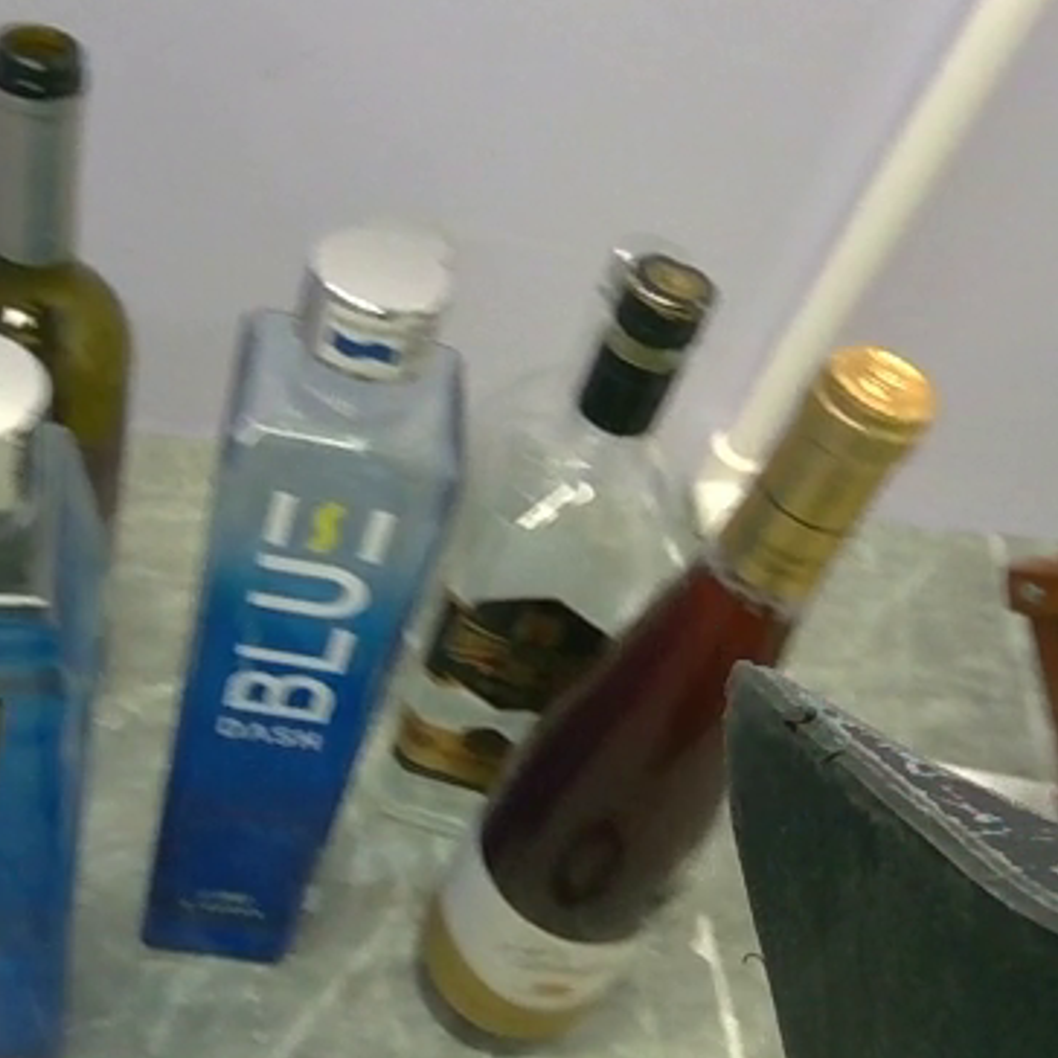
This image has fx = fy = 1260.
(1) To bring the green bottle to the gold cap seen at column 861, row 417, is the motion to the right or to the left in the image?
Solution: right
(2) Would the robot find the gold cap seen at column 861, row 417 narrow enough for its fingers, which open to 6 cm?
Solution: yes
